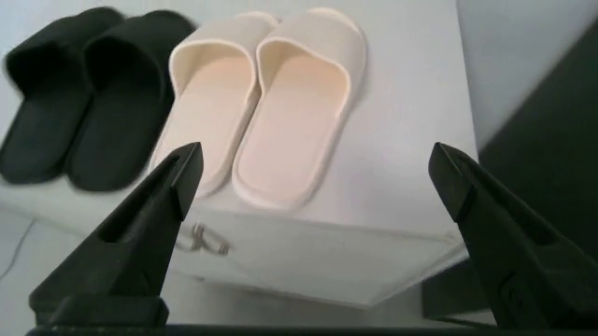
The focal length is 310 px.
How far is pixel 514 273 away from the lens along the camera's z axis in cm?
7.7

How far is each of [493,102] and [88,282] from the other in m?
0.481

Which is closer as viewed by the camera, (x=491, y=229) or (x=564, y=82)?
(x=491, y=229)

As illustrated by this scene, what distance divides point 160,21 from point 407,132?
0.315 meters

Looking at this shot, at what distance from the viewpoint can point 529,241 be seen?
75 mm

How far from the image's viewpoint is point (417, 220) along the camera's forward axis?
10.40 inches

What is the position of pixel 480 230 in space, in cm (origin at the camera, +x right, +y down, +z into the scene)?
(5.6, 1.9, 9.3)

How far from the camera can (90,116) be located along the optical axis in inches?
13.41

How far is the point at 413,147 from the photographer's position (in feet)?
1.006

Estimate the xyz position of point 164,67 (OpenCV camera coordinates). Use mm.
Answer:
(-140, -105, 323)

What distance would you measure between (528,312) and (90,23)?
1.589ft

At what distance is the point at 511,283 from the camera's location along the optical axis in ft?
0.257

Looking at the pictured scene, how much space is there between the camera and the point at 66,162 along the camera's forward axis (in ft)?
1.050

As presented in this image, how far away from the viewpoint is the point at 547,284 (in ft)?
0.217

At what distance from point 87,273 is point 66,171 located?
320mm
